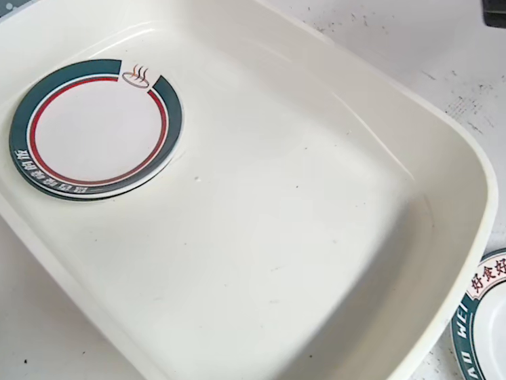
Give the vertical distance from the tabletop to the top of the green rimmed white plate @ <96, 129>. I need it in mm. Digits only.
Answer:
24
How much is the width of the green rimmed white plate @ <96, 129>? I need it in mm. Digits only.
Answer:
175
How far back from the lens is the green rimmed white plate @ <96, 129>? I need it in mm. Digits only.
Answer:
490
